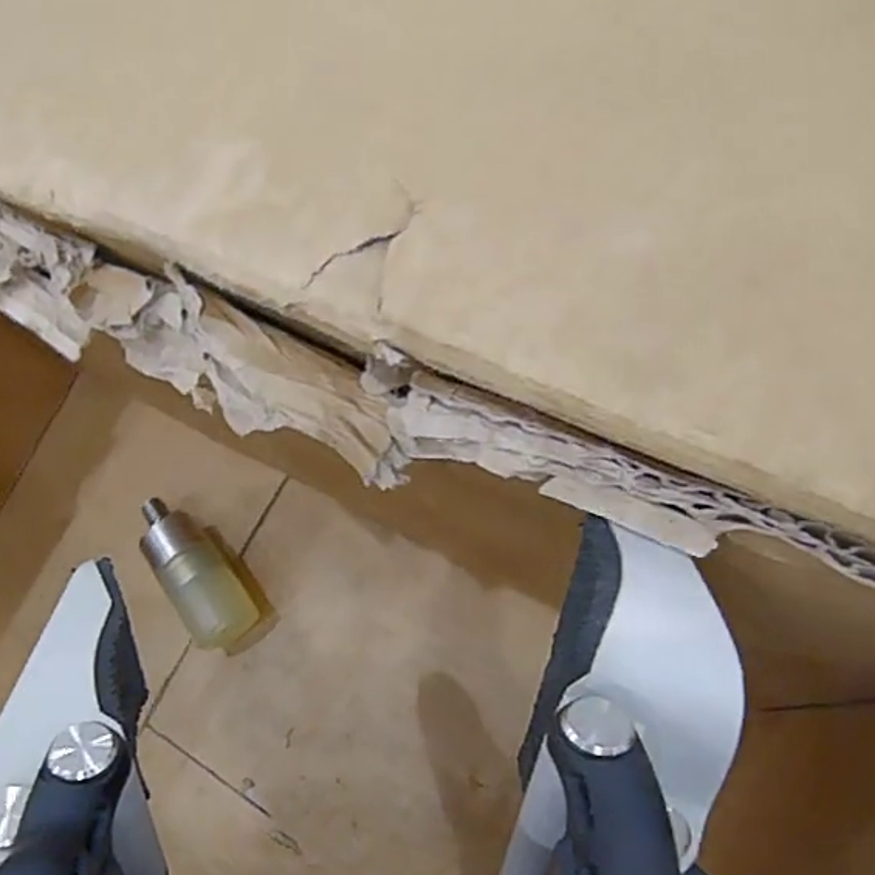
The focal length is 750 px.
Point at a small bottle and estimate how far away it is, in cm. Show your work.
Position in the image: (203, 590)
Edge pixels: (153, 499), (237, 642)
Apparent size = √((237 - 153)² + (642 - 499)²) = 166 px
Actual size ≈ 6.3 cm
Depth = focal length · actual size / apparent size = 750 · 6.3 / 166 = 28.5 cm
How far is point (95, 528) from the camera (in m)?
0.311
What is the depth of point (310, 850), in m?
0.253
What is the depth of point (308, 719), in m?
0.264
